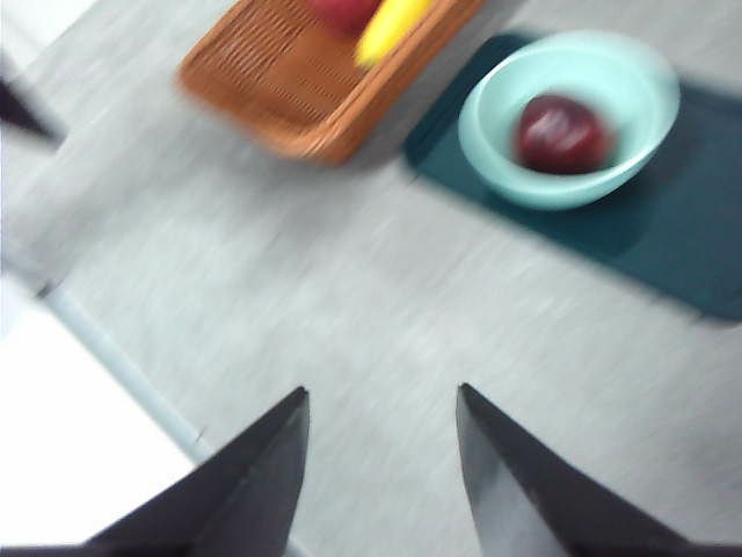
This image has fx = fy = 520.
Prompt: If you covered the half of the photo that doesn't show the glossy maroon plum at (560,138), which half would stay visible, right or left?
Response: right

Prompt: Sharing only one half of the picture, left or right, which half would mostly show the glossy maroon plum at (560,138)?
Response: right

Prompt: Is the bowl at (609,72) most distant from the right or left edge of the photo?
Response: left

